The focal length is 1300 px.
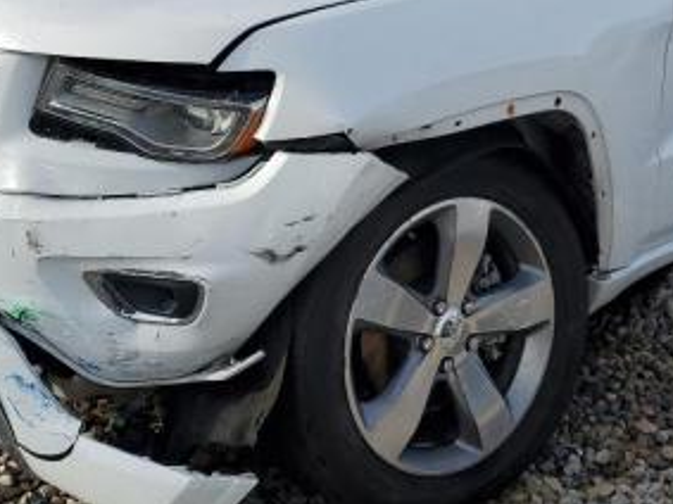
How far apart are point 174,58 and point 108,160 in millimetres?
223

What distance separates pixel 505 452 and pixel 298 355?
694 millimetres

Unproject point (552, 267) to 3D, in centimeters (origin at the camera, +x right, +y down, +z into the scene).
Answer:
(48, 3, 286)

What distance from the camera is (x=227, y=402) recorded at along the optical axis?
8.30 feet

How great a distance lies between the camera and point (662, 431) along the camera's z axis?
3.35 metres

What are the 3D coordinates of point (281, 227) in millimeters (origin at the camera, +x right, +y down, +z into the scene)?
(-97, -45, 2321)

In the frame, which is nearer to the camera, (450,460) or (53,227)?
(53,227)

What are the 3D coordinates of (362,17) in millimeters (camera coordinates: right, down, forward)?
(48, -437, 2404)

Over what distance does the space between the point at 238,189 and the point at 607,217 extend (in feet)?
3.43

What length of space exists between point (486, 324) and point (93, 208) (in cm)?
91

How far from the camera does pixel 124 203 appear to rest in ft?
7.62

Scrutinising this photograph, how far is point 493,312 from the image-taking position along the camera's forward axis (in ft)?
9.16

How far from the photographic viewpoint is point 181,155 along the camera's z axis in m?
2.32

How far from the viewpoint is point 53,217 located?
2322 mm

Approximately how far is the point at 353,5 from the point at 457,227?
518mm

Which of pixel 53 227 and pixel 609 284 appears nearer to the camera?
pixel 53 227

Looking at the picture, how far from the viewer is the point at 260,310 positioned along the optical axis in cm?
239

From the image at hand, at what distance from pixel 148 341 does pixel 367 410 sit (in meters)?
0.53

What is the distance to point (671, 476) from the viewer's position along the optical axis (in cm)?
316

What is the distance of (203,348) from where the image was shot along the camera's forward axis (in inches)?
94.6

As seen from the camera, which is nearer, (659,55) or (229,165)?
(229,165)
